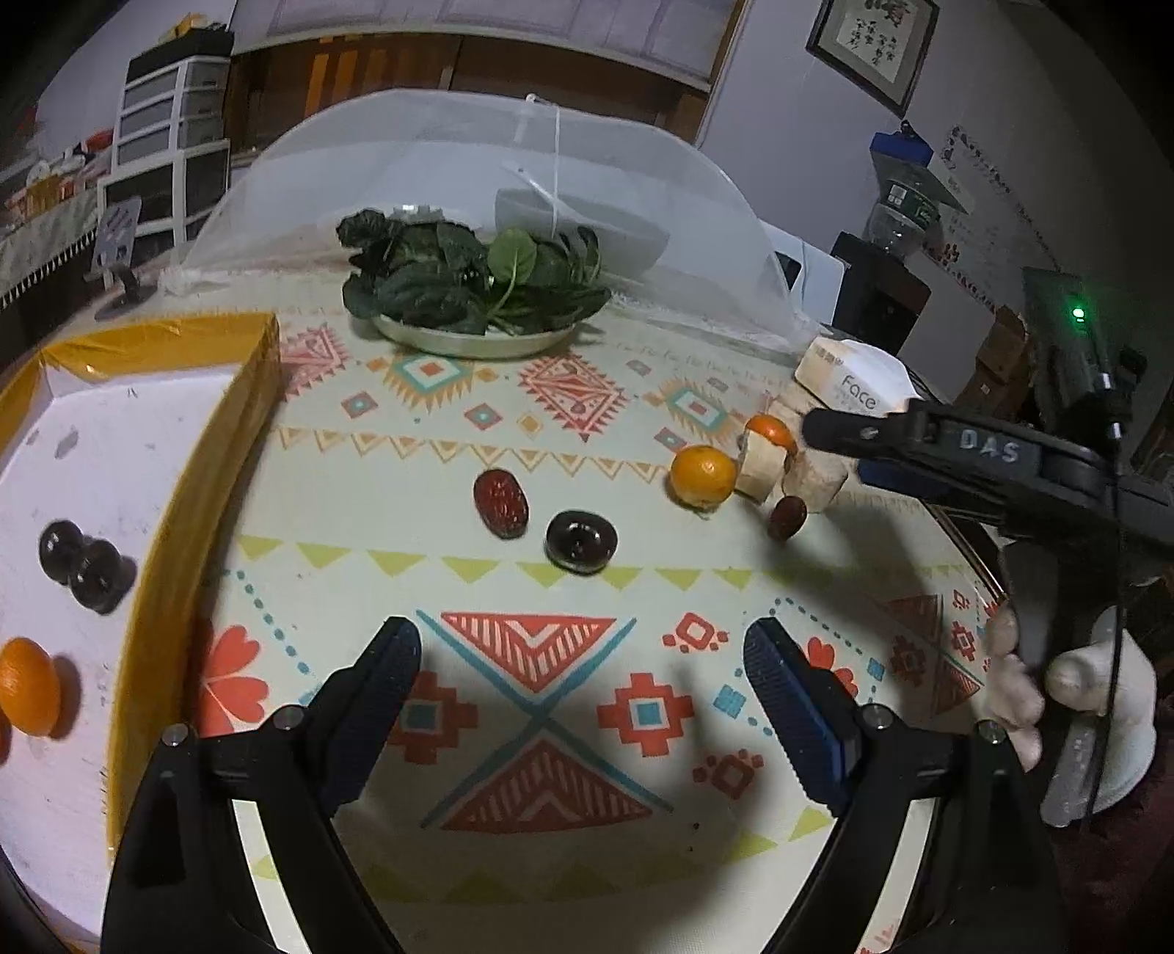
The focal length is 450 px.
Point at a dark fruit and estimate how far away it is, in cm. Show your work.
Pixel: (580, 541)
Edges: (547, 533), (614, 551)
Size in the image = sqrt((614 - 547)**2 + (551 - 533)**2) = 69 px
Actual size ~ 2.8 cm
Distance from the camera = focal length * actual size / size in the image = 450 * 2.8 / 69 = 18.3 cm
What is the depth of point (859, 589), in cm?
22.7
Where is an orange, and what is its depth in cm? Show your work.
Pixel: (703, 475)
Edges: (671, 468), (734, 486)
Size in the image = sqrt((734 - 671)**2 + (486 - 468)**2) = 66 px
Actual size ~ 3.3 cm
Distance from the camera = focal length * actual size / size in the image = 450 * 3.3 / 66 = 22.5 cm
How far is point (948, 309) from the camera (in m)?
1.559
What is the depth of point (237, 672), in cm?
11.4
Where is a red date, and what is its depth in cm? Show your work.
Pixel: (499, 498)
Edges: (485, 471), (518, 536)
Size in the image = sqrt((518 - 485)**2 + (536 - 471)**2) = 73 px
Actual size ~ 3.2 cm
Distance from the camera = focal length * actual size / size in the image = 450 * 3.2 / 73 = 19.7 cm
